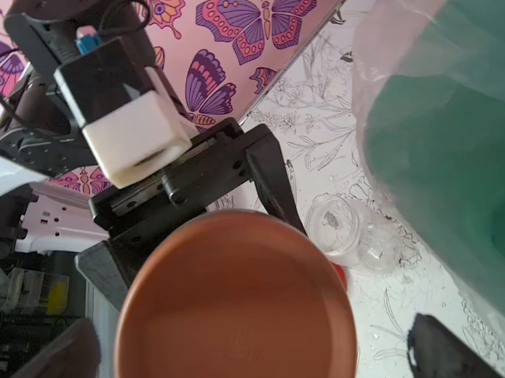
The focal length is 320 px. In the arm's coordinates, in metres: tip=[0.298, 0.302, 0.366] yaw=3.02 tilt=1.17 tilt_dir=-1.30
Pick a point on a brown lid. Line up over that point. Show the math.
Brown lid: pixel (237, 339)
Going straight down, the gripper lands at: (290, 341)
Gap right in the picture ≈ -0.012 m
Gap up in the picture ≈ 0.001 m
Picture right, in the arm's axes = (cos(yaw), sin(yaw)) = (cos(3.02), sin(3.02)) = (-0.993, 0.121)
Picture up, in the arm's axes = (-sin(yaw), cos(yaw)) = (-0.121, -0.993)
Move = gap right × picture right + gap up × picture up = -0.012 × (-0.993, 0.121) + 0.001 × (-0.121, -0.993) = (0.012, -0.002) m
New position = tip + move = (0.298, 0.302) + (0.012, -0.002) = (0.310, 0.300) m
Length of the move = √(0.012² + (-0.002)²) = 0.012 m
Lined up already (within 0.02 m)? 0.012 < 0.02, so yes
